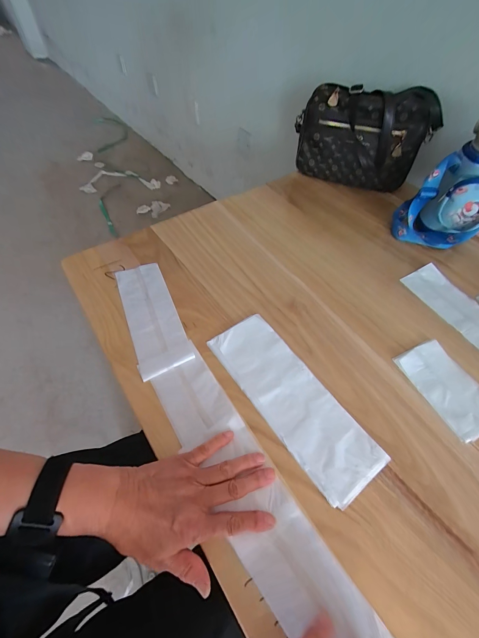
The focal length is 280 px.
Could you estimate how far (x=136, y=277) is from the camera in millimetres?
487

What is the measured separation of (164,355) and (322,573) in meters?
0.296

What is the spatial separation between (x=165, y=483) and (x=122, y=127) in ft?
7.125

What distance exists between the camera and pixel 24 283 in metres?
1.145

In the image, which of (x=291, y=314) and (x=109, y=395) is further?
(x=109, y=395)

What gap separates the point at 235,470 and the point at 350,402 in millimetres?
173

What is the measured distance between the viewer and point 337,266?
1.682ft

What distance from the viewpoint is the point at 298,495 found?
0.308 m

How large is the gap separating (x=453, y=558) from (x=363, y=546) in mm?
88

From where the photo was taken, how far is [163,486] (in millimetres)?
278

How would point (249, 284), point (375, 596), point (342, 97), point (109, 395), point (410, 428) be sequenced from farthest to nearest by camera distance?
point (109, 395)
point (342, 97)
point (249, 284)
point (410, 428)
point (375, 596)

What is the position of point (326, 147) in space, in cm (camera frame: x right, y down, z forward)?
(18.9, -37.3, 60.8)

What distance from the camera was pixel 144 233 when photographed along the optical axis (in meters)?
0.561

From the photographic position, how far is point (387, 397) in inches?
14.61

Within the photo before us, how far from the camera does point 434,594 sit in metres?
0.264

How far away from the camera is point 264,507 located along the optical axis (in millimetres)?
299

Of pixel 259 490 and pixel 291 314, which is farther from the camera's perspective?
pixel 291 314

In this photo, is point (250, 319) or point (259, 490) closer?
point (259, 490)

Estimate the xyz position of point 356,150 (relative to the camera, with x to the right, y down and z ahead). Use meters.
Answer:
(0.241, -0.349, 0.580)

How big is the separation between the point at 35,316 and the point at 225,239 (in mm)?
931

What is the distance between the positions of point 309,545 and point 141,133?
2096 mm

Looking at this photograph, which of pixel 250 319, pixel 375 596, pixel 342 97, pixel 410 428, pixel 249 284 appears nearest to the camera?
pixel 375 596

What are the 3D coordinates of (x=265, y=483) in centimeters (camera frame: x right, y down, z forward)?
(2.8, 18.0, 30.6)
